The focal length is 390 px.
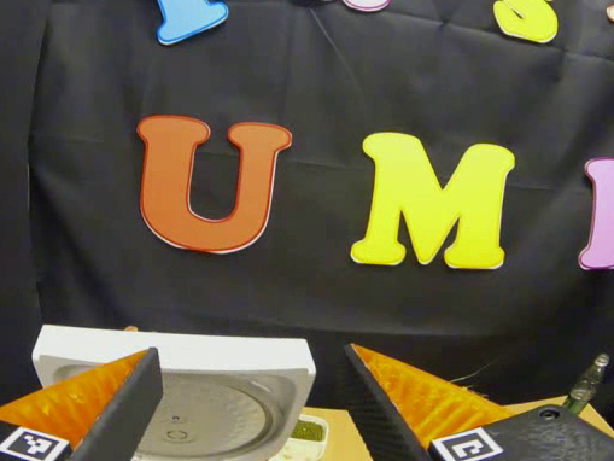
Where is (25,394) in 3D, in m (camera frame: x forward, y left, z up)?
(0.665, 0.646, -0.481)

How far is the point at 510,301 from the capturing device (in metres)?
0.752

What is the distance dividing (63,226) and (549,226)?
1050 mm

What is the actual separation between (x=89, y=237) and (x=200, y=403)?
1.916ft

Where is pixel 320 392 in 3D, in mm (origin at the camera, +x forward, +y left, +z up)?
(795, -38, -414)

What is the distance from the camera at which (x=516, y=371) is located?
2.499ft

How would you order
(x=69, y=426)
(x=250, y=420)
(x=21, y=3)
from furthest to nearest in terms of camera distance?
(x=21, y=3)
(x=250, y=420)
(x=69, y=426)

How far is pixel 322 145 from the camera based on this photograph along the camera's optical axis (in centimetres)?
71.8

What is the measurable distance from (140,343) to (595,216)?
0.895 metres

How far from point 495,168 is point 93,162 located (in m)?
0.825

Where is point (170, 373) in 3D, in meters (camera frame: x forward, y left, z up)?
(0.261, 0.099, -0.126)

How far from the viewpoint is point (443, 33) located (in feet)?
2.147

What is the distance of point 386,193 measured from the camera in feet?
2.404

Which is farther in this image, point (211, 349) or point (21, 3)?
point (21, 3)

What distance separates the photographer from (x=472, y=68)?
2.187ft

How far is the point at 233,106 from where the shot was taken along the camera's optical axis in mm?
699

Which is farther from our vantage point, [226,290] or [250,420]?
[226,290]

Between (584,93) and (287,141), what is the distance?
69.8 centimetres

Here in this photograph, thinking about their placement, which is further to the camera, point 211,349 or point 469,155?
point 469,155

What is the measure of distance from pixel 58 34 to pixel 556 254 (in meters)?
1.231

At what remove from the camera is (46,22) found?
58.9 cm

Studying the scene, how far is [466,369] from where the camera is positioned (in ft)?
2.570

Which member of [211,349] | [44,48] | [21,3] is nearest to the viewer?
[211,349]
